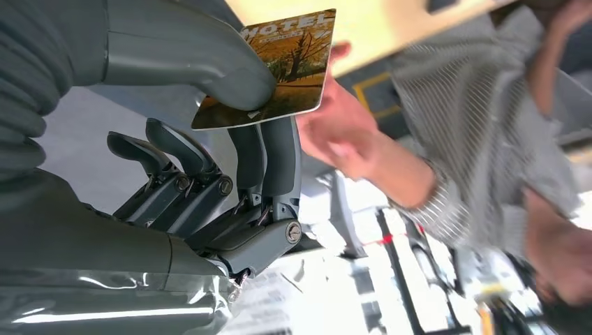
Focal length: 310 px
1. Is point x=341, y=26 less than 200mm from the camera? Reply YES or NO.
NO
